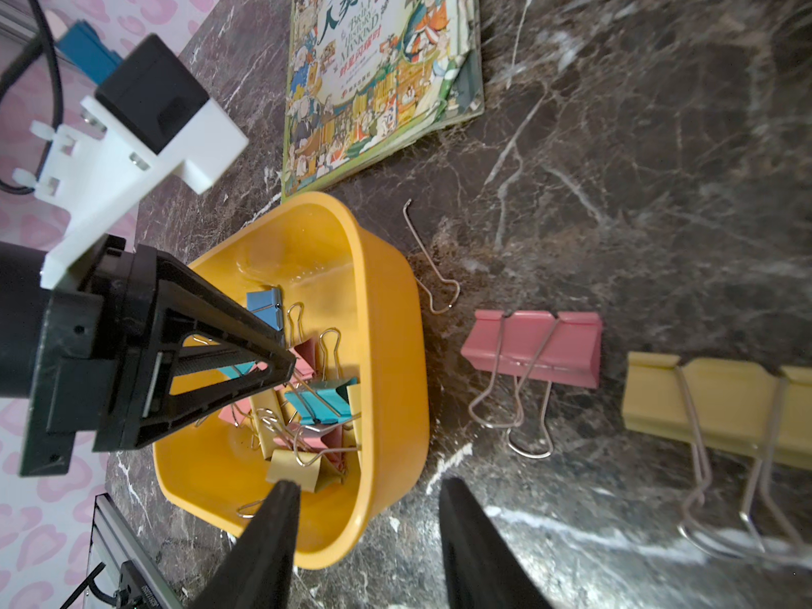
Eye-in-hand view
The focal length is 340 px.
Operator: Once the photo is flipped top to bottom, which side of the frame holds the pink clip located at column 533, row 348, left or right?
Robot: Right
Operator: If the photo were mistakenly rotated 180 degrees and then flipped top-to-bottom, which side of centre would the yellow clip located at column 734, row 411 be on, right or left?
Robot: Left
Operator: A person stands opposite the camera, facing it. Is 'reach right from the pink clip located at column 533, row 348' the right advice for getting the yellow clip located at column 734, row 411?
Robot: No
